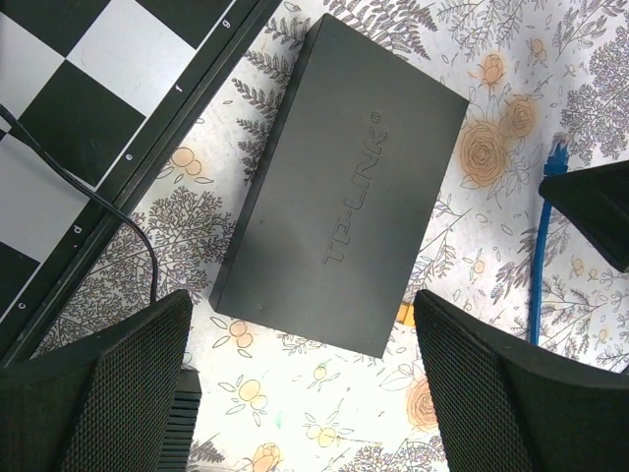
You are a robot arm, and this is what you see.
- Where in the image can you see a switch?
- column 349, row 187
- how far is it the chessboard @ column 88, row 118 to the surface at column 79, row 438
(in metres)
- 0.130 m
